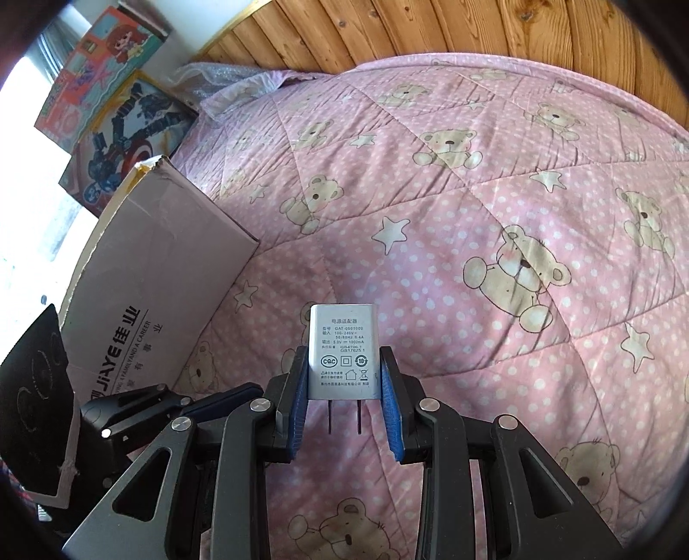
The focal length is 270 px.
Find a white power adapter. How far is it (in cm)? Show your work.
Position in the image: (342, 345)
Edge pixels: (309, 368), (380, 368)
Apparent span = 380 − 309 = 71 px
True span ≈ 2.9 cm
Depth = focal length × true span ÷ apparent span = 270 × 2.9 ÷ 71 = 11.0 cm
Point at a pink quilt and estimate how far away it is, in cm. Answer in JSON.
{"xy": [474, 216], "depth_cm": 15.3}
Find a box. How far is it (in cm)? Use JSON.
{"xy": [164, 267], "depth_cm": 16.6}
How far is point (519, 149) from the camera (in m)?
0.157
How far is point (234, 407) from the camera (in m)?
0.137
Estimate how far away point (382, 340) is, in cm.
14.5
